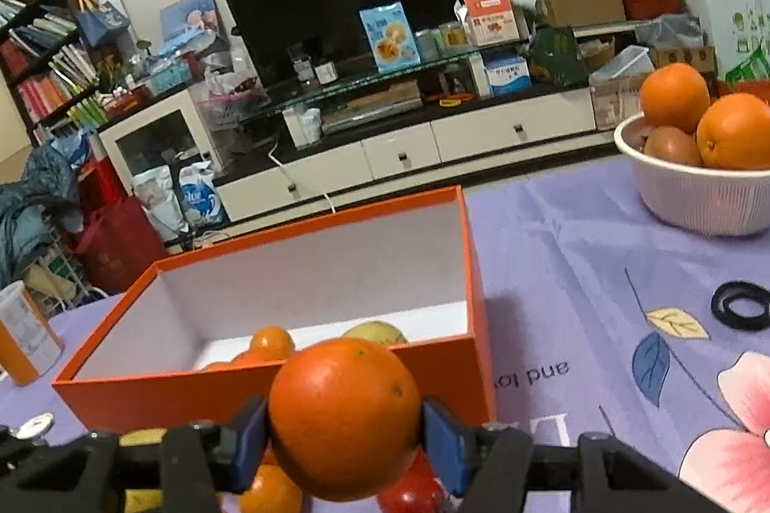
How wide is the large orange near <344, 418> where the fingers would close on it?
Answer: 4.4 centimeters
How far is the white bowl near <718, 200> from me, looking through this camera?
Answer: 28.4 centimeters
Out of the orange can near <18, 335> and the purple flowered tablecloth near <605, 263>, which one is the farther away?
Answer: the orange can
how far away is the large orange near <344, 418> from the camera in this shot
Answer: 12.2 centimeters
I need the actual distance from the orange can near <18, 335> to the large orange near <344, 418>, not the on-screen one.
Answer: 60.3 centimeters
